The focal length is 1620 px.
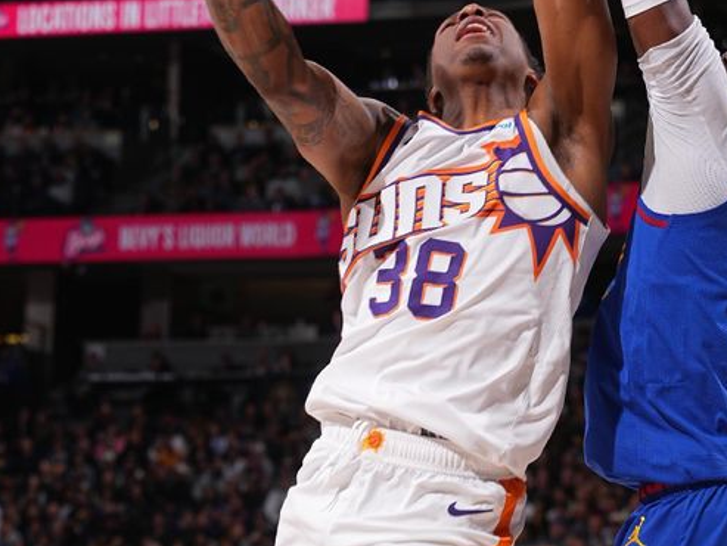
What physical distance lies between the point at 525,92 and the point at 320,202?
68.2 ft

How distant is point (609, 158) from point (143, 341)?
23.2m

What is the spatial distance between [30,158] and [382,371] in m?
24.6

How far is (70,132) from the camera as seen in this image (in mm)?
28421

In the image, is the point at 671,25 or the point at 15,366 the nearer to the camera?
the point at 671,25

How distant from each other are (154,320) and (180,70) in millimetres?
4723

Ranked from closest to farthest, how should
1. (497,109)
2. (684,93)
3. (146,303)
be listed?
1. (684,93)
2. (497,109)
3. (146,303)

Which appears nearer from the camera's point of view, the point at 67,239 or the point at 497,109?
the point at 497,109

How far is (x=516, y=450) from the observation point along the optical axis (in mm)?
3595

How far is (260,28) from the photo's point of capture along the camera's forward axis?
3.94 metres

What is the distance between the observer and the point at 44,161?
27581mm

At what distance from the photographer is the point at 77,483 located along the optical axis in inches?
875

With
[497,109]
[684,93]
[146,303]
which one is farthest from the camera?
[146,303]

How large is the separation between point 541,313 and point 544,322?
0.08ft

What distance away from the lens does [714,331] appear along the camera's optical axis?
10.9ft

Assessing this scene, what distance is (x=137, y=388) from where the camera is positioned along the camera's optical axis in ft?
83.7

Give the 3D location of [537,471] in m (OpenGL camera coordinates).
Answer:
(2.05, -2.33, -18.95)

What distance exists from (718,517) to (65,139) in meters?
25.8

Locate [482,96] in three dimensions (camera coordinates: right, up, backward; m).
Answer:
(0.30, 0.45, -4.11)

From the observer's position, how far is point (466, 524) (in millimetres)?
3565

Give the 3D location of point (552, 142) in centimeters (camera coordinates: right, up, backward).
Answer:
(45, 31, -386)

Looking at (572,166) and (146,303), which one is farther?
(146,303)

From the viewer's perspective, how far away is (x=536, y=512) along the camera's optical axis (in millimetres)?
17559
